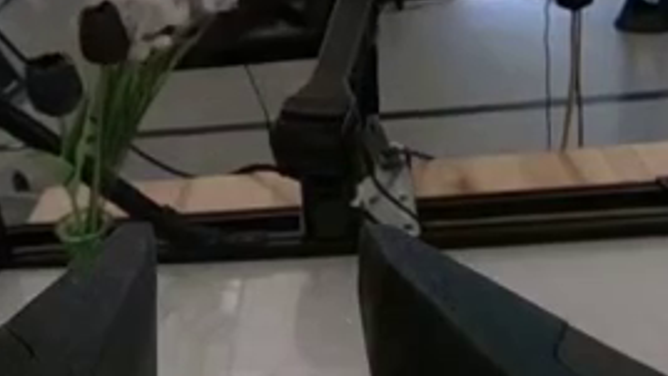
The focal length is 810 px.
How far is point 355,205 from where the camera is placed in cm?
81.8

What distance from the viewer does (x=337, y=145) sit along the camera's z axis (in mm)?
753

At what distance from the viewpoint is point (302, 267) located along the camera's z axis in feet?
2.679

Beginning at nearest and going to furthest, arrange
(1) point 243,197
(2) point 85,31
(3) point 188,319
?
(2) point 85,31, (3) point 188,319, (1) point 243,197

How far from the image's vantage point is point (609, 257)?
2.631ft

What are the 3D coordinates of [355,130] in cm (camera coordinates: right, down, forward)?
(1.7, -5.4, 76.2)

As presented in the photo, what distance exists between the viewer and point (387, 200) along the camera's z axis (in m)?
0.828

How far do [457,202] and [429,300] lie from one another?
801mm

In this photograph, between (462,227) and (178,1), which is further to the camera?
(462,227)

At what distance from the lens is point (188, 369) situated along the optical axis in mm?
696

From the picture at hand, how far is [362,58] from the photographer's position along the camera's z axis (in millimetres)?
762

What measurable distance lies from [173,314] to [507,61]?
2882mm

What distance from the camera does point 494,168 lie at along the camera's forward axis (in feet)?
3.075

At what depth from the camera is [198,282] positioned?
2.643 ft

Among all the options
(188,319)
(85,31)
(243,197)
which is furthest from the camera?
(243,197)

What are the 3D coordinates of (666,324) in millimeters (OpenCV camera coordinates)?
(262, 108, 718)

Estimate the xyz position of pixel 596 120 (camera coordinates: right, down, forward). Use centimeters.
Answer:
(88.2, -23.8, 295.5)

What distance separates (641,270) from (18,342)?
77.7 centimetres

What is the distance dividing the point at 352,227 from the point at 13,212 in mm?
379

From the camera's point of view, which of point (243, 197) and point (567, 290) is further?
point (243, 197)

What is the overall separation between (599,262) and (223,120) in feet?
8.079

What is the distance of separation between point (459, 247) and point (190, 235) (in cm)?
26.7

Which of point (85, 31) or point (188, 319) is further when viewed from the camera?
point (188, 319)
